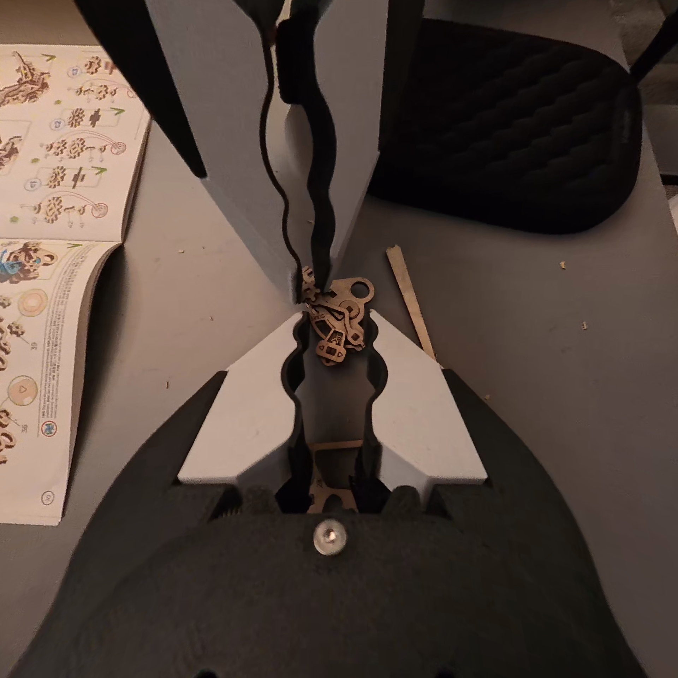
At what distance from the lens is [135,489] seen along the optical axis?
6.2 centimetres

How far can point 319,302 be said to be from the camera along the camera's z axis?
14.8 centimetres

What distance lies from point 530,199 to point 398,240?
2.86 inches

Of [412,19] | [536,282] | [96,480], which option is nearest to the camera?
[412,19]

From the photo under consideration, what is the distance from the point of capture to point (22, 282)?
14.9 cm

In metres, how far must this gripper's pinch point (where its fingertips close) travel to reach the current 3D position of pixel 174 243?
0.108

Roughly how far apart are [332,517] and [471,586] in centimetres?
2.4

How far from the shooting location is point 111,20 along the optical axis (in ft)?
0.206

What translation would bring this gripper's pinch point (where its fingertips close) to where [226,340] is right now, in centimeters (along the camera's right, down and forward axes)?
(-6.2, 1.5, 0.5)

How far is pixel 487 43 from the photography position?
17.6cm

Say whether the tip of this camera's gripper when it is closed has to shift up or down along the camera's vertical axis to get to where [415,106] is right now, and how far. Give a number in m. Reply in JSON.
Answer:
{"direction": "up", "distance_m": 0.122}

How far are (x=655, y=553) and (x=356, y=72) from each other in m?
0.236

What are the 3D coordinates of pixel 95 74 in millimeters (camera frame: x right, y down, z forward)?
(-169, -184, 198)

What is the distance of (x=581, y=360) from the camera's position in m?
0.153

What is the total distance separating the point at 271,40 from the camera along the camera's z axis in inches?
4.08

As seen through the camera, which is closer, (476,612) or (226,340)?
(476,612)

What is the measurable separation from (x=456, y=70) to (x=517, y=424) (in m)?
0.210

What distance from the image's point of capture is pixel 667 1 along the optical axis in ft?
3.558

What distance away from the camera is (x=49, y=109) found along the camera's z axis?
192 mm

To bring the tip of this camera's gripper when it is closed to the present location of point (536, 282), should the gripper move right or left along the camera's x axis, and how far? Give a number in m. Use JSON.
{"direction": "right", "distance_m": 0.114}

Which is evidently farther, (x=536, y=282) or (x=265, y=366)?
(x=536, y=282)

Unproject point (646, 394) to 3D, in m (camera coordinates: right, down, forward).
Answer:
(0.160, 0.029, 0.148)

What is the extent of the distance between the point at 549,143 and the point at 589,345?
0.377 feet

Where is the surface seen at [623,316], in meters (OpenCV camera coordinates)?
(0.158, -0.012, 0.158)

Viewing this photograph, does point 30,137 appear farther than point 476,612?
Yes

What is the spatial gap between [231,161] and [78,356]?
131 millimetres

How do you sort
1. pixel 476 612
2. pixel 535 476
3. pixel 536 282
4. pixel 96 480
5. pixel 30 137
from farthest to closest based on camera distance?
pixel 30 137, pixel 536 282, pixel 96 480, pixel 535 476, pixel 476 612
